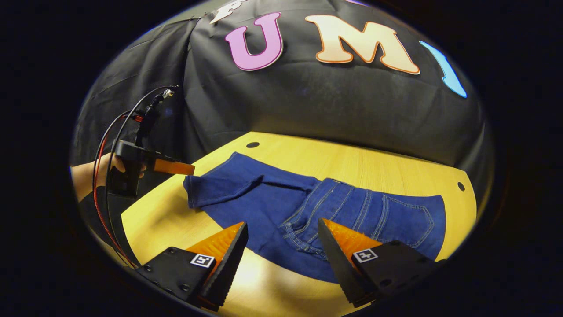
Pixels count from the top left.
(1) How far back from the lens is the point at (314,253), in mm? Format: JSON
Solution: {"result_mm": 159}
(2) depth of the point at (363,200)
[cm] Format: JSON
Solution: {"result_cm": 21.5}
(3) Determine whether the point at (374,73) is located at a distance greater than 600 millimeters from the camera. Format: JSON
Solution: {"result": false}
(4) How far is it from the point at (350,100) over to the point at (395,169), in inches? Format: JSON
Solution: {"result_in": 11.5}
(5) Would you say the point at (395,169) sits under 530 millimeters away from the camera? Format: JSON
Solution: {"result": true}
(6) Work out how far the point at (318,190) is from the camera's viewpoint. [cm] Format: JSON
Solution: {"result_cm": 25.6}
